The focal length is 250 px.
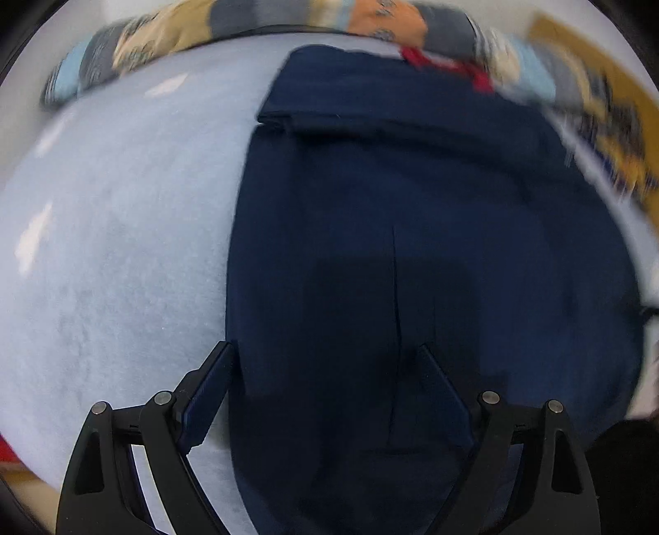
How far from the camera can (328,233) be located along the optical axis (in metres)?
0.155

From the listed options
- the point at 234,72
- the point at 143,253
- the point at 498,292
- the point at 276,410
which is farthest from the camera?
the point at 234,72

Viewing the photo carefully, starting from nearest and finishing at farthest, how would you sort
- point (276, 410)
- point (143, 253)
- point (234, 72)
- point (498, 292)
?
1. point (276, 410)
2. point (498, 292)
3. point (143, 253)
4. point (234, 72)

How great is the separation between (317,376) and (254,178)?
0.445 feet

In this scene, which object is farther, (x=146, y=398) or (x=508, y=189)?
(x=508, y=189)

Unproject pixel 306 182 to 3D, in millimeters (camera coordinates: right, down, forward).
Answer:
(-16, -66, 167)

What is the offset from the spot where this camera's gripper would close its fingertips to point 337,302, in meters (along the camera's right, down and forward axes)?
(0.005, -0.021, 0.012)

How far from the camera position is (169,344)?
0.142m

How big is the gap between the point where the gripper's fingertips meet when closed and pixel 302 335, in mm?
15

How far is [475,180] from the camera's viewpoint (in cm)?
17.6

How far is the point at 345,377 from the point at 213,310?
9.4 cm

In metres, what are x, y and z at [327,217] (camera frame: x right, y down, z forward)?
(-0.001, -0.039, 0.159)

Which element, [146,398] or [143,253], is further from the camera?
[143,253]

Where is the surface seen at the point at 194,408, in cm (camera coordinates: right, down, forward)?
(-4.8, 4.6, 7.2)

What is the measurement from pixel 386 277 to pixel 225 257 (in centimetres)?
11.0

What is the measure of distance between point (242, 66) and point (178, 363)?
0.447 m

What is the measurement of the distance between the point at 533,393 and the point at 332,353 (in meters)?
0.146

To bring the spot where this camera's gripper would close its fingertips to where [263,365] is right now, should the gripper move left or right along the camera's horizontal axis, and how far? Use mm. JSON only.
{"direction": "left", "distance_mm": 34}

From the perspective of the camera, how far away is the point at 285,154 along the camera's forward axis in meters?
0.171

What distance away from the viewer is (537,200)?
17.1 cm

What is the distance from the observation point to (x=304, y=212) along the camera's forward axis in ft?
0.520

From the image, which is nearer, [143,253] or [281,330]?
[281,330]

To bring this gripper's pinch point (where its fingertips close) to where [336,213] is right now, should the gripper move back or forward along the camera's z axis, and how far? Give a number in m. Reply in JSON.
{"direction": "forward", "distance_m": 0.030}

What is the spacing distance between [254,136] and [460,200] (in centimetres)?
17.5

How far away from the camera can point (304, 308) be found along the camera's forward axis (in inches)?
5.49

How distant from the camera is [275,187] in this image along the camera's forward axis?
0.160 m

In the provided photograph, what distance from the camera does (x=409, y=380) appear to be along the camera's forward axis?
5.05 inches
